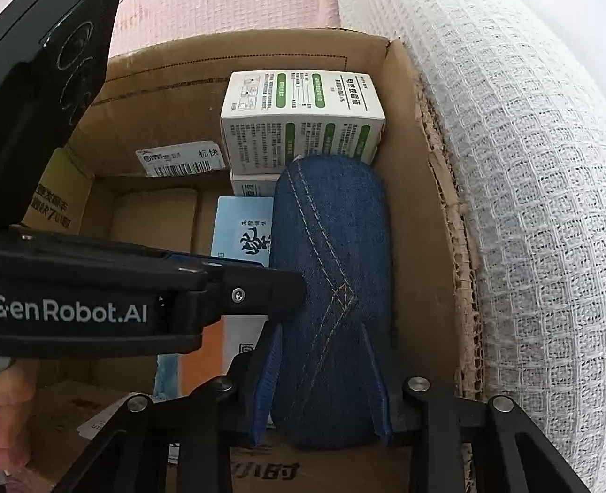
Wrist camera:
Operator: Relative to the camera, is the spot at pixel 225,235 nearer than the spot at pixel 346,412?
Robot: No.
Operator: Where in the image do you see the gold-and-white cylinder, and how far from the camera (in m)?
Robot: Gold-and-white cylinder not visible.
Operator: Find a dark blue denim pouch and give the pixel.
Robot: 331,217
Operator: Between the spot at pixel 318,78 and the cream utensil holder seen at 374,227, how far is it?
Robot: Cream utensil holder not visible.
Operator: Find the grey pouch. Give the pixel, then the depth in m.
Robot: Can't see any grey pouch.
